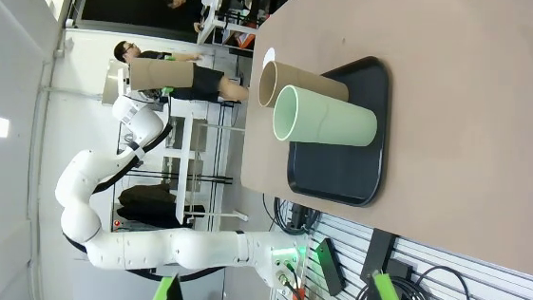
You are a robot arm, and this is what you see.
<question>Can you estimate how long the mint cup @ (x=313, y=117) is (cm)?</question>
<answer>17.1</answer>
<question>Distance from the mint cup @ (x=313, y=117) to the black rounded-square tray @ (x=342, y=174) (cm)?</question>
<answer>18.4</answer>
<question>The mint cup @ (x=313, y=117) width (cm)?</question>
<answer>7.3</answer>
